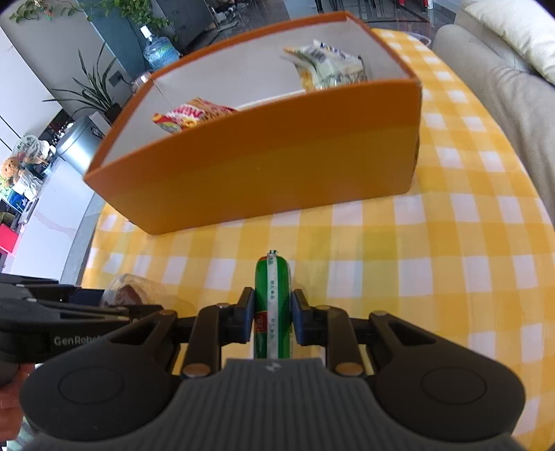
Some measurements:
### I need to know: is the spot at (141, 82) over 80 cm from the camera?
yes

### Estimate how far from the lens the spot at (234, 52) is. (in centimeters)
27.4 cm

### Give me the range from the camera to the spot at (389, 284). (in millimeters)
178 mm

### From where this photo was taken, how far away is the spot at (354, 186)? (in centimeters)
20.1 cm

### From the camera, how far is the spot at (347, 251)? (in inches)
8.0 in

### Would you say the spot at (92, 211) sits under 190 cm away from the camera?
yes

